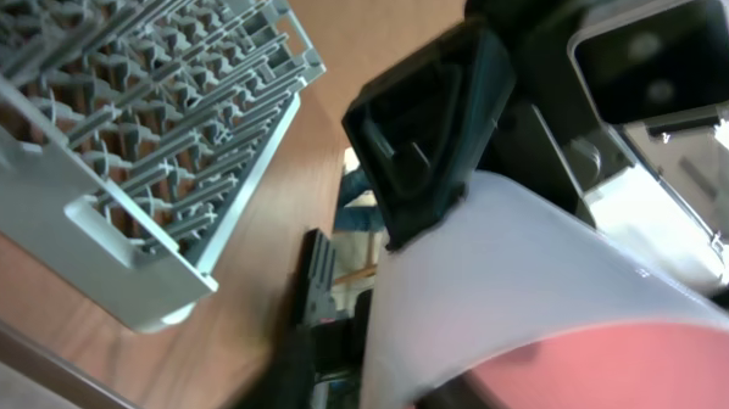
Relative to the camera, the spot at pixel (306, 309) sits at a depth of 52.5 cm.
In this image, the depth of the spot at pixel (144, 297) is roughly 30.4 cm.
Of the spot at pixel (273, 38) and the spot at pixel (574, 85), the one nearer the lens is the spot at pixel (574, 85).
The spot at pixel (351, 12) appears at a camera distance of 75.9 cm.
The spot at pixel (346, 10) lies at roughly 75.7 cm from the camera.
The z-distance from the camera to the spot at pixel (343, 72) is 83.0 cm.
